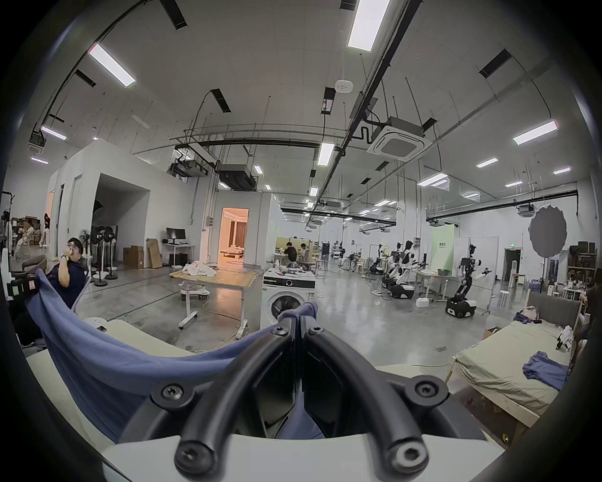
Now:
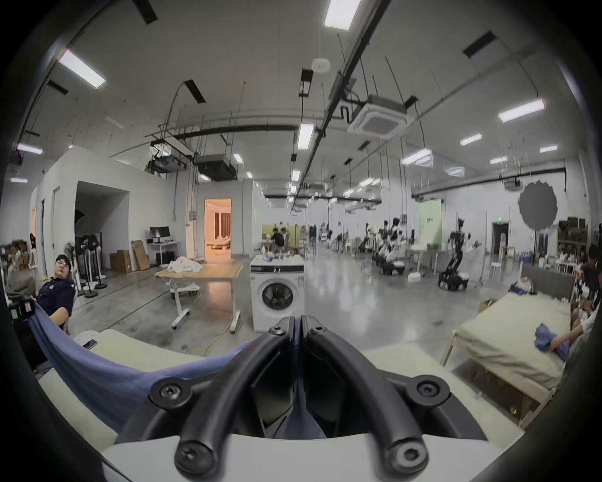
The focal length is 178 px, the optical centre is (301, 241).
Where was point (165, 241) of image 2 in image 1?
[180, 243]
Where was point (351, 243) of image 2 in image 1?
[363, 263]
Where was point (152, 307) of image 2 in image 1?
[161, 305]
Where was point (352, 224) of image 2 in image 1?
[366, 244]
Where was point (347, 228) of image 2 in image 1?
[360, 247]
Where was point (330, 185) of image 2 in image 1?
[346, 203]
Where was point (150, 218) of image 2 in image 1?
[167, 219]
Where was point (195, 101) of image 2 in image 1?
[221, 110]
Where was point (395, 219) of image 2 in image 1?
[408, 242]
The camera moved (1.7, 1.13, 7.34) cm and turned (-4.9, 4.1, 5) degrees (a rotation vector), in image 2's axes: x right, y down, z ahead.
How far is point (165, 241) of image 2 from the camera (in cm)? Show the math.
In image 1: (180, 243)
Lens distortion: too large to triangulate
Estimated depth ≈ 487.0 cm
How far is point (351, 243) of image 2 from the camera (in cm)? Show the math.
In image 1: (363, 263)
Lens distortion: small
With the camera's turn undone = (363, 263) rotated by (4.9, -4.1, -5) degrees = (350, 243)
Shift in x = 350 − 351 = -1 px, too small to triangulate
Estimated depth ≈ 800.3 cm
